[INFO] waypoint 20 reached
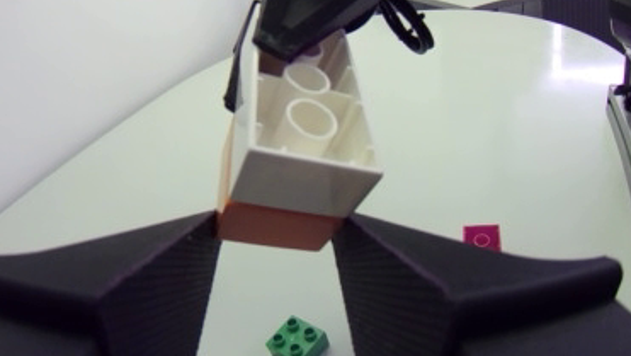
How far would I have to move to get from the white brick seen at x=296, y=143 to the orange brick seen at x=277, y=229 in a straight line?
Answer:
0.028 m
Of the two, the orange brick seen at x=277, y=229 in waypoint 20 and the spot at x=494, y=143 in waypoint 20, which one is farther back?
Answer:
the spot at x=494, y=143 in waypoint 20
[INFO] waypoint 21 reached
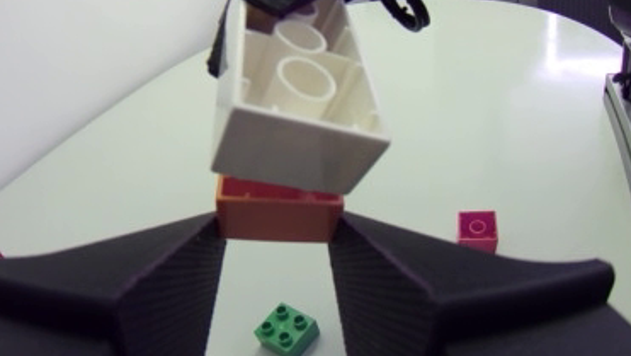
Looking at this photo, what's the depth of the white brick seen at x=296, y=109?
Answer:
0.073 m
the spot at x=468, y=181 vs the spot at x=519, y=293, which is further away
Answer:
the spot at x=468, y=181
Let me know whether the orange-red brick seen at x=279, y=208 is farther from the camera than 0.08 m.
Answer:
yes
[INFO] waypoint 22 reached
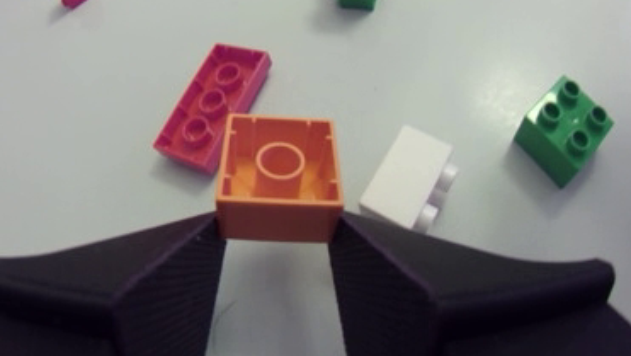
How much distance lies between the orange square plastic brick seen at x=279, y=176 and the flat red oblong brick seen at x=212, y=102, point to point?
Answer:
0.080 m
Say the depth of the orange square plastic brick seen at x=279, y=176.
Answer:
0.116 m
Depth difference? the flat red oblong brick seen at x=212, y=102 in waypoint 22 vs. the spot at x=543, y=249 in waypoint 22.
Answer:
0.047 m
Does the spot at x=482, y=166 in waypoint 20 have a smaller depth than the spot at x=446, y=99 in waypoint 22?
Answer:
no
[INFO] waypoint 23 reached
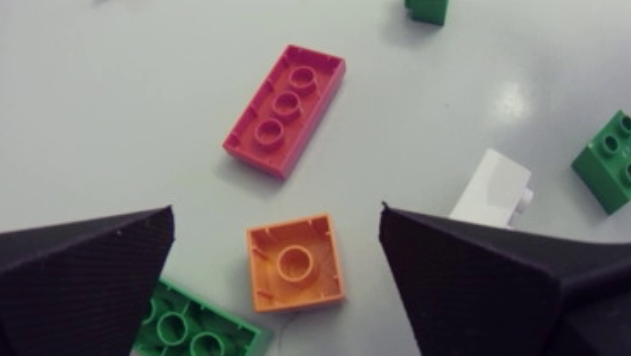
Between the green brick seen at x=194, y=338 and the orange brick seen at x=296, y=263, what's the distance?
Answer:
0.047 m
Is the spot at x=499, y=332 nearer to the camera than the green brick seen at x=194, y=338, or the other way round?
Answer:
the spot at x=499, y=332
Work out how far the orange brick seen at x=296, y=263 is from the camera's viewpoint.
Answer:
0.142 m
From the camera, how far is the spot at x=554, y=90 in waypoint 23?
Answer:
0.164 m
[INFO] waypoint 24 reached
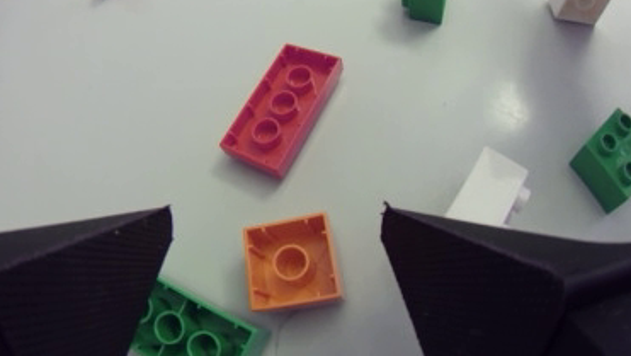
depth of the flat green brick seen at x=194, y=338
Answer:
0.128 m
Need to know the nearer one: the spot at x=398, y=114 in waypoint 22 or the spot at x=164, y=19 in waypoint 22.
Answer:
the spot at x=398, y=114 in waypoint 22
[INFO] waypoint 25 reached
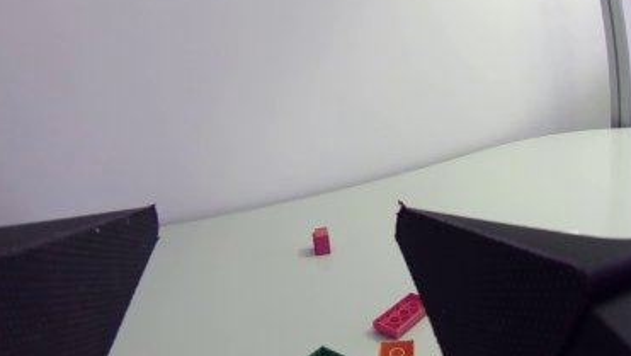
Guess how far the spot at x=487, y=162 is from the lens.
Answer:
0.841 m
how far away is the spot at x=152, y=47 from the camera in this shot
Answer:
0.685 m
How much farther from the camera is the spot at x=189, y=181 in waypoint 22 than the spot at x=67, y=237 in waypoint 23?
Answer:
0.106 m
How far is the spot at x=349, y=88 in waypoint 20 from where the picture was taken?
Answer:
0.108 m
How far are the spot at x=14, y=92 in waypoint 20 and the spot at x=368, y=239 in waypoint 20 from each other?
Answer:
0.738 m
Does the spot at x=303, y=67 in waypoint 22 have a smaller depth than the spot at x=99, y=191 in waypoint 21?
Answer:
yes
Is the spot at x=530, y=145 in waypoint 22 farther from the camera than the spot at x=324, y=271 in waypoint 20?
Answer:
no
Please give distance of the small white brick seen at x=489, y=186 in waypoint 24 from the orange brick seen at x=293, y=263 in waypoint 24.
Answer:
0.075 m
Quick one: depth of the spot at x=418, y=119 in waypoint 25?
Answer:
0.897 m
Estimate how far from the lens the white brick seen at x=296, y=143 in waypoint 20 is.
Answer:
0.086 m
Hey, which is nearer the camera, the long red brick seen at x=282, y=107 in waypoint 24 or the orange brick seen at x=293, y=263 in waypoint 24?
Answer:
the orange brick
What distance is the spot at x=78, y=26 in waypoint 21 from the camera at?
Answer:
0.629 m
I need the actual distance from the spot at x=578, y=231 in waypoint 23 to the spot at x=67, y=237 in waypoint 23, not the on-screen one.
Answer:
0.178 m
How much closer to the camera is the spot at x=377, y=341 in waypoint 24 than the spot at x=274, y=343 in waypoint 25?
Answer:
0.240 m
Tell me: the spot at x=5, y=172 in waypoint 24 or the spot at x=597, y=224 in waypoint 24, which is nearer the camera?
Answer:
the spot at x=597, y=224 in waypoint 24
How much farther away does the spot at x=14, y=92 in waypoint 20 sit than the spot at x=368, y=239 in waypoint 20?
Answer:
0.459 m
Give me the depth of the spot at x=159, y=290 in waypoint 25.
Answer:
0.502 m
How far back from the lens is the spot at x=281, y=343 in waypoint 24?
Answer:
0.143 m
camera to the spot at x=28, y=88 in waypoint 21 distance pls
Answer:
0.561 m
